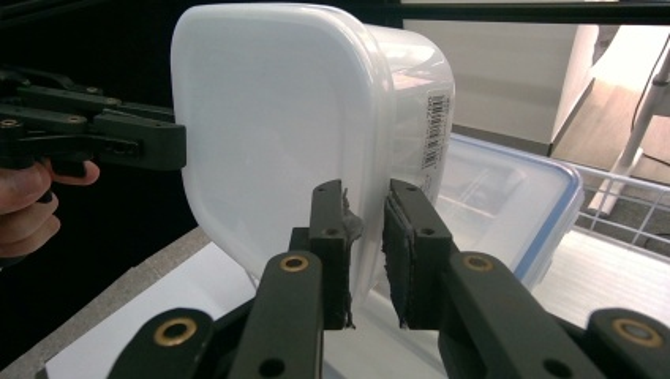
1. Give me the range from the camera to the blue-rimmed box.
20.4 centimeters
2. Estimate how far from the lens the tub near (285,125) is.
14.1 centimeters
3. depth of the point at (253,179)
17.2 centimeters
